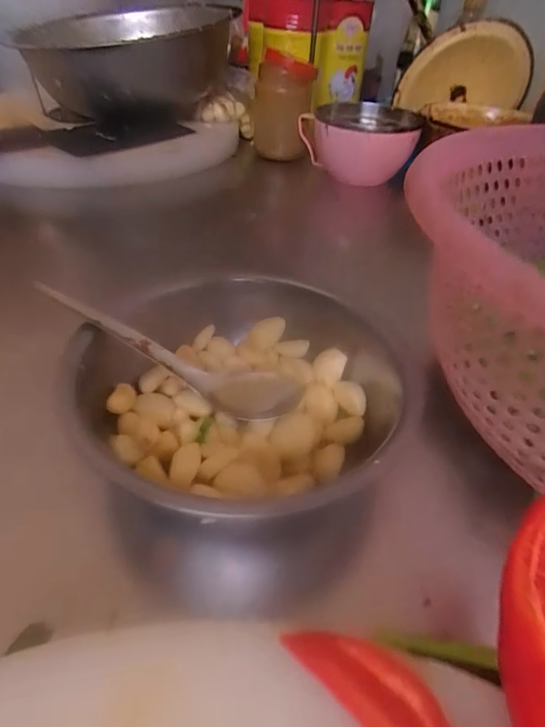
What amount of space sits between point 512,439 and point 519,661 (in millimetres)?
106

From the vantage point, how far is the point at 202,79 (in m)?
0.658

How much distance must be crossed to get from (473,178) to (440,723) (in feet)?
1.104

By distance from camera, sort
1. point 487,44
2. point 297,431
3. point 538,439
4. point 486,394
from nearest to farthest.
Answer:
1. point 538,439
2. point 486,394
3. point 297,431
4. point 487,44

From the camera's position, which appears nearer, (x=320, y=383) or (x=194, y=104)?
(x=320, y=383)

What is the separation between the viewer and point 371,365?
26.9cm

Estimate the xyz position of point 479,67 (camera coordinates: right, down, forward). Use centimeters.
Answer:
(30.3, -43.2, 62.8)

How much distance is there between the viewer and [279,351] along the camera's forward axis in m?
0.300

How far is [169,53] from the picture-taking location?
1.906 ft

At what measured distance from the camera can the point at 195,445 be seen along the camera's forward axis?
0.229 meters

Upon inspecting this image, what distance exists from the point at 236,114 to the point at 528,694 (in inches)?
30.75

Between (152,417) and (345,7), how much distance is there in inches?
30.93

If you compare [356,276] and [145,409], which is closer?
[145,409]

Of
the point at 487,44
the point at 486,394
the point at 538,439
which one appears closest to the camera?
the point at 538,439

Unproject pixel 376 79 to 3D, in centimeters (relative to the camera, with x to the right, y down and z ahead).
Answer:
(26.0, -70.8, 107.3)

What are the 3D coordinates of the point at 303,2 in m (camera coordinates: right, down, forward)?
(0.046, -0.537, 0.640)

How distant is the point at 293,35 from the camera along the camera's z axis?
26.19 inches

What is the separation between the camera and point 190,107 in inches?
26.20

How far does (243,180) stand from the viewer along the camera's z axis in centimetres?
72.1

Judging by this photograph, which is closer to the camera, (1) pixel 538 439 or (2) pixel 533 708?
(2) pixel 533 708

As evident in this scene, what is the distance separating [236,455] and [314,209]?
53.9cm

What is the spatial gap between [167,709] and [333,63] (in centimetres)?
86.8

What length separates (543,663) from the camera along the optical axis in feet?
0.440
